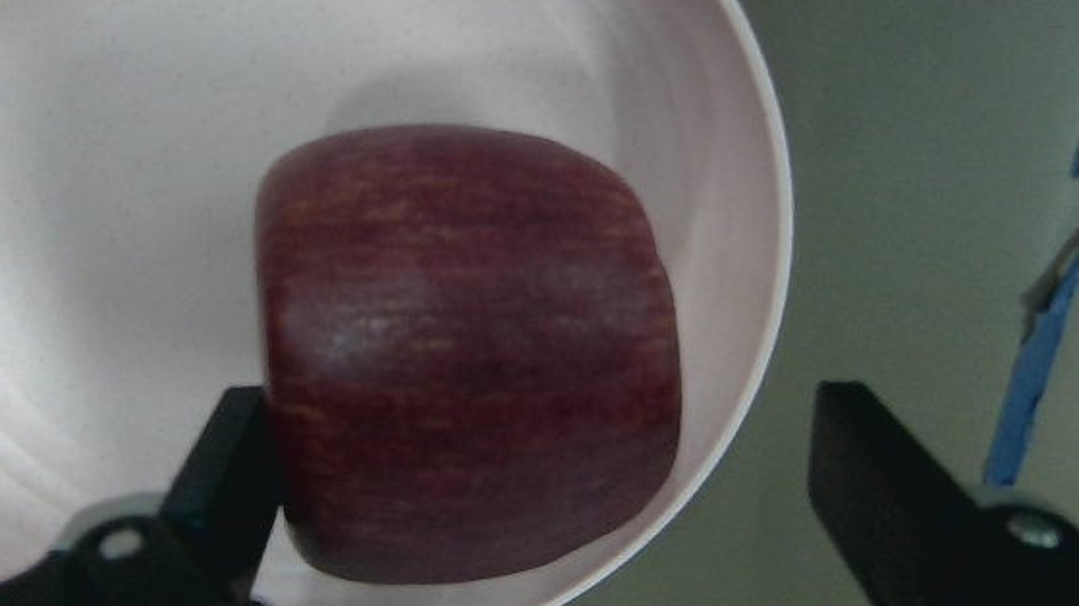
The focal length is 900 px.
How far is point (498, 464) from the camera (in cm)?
12.5
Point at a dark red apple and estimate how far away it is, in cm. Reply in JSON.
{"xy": [471, 358], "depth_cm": 12.3}
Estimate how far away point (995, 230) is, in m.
0.207
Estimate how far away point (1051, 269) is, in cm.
21.1
